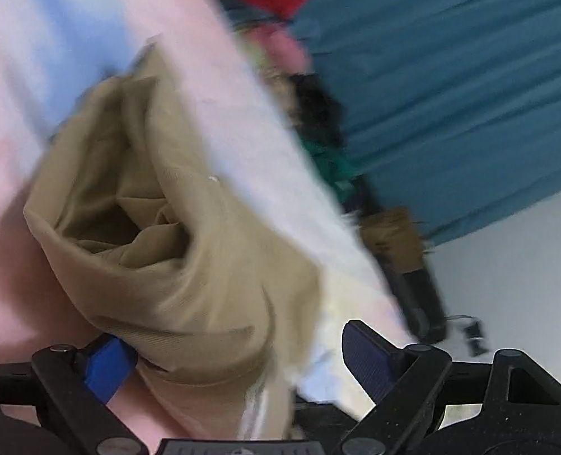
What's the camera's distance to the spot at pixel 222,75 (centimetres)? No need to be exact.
Relative to the camera, the spot at pixel 222,75 sits at a depth of 49 centimetres.
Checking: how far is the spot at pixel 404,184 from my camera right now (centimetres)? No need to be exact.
The distance from the camera to the spot at pixel 404,184 is 197 centimetres.
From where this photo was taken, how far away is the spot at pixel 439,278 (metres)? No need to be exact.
The spot at pixel 439,278 has a depth from the camera of 2.08 metres.
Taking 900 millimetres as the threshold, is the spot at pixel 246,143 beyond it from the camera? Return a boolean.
false
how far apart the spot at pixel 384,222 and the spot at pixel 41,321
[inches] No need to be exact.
distance from the spot at pixel 384,222 to the spot at pixel 41,321 is roughly 73 inches
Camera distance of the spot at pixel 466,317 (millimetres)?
Relative to the camera, the spot at pixel 466,317 sits at a depth of 1832 millimetres.
